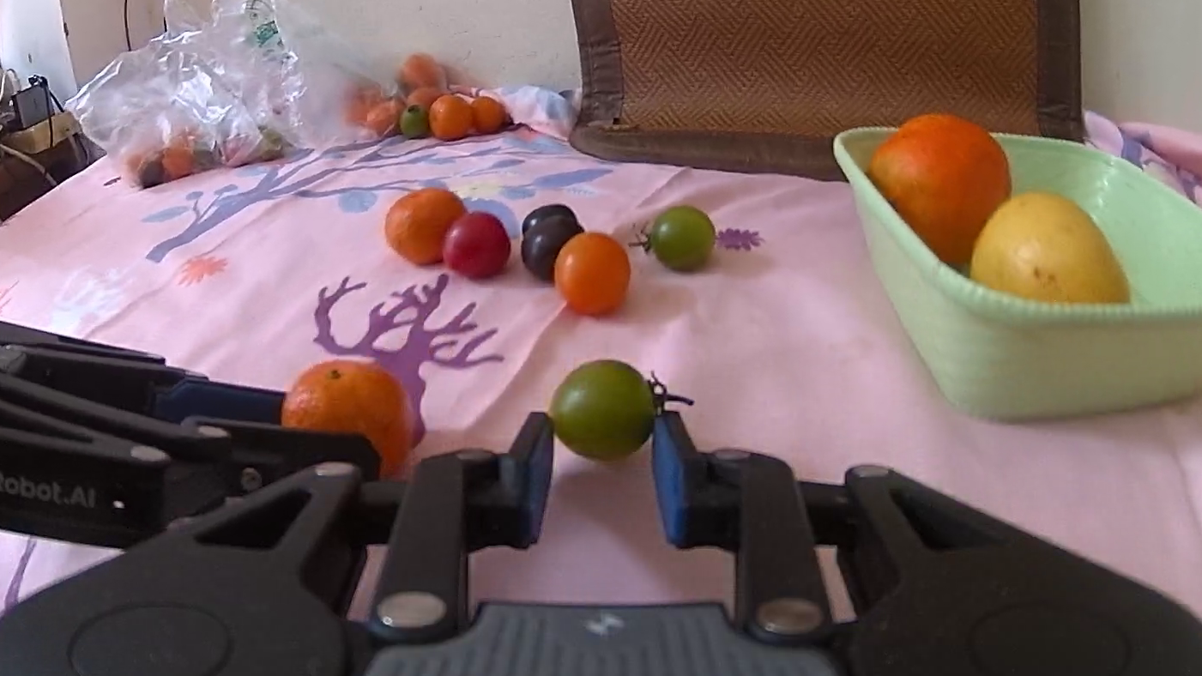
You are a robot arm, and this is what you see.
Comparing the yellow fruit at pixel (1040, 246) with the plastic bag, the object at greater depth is the plastic bag.
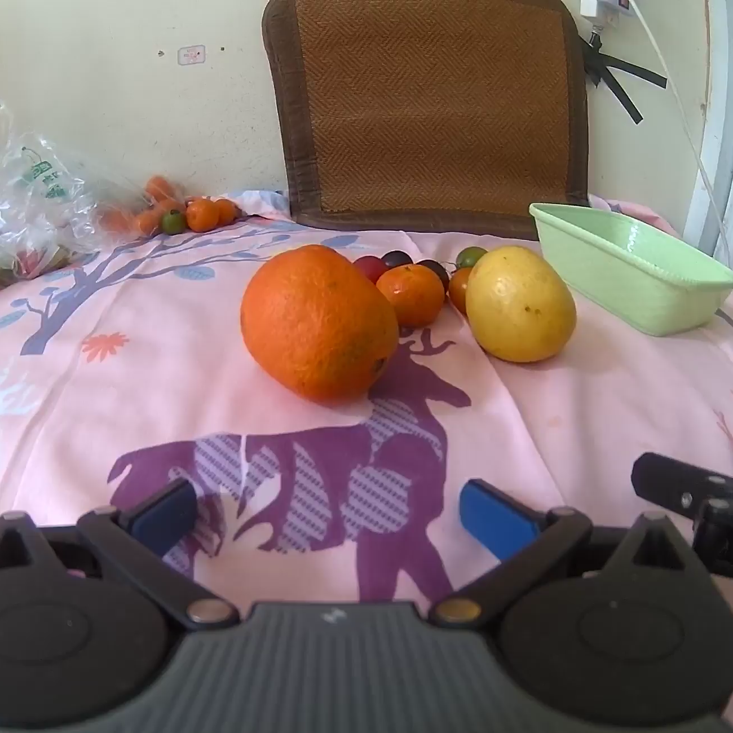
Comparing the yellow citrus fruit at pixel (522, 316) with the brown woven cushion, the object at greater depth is the brown woven cushion.
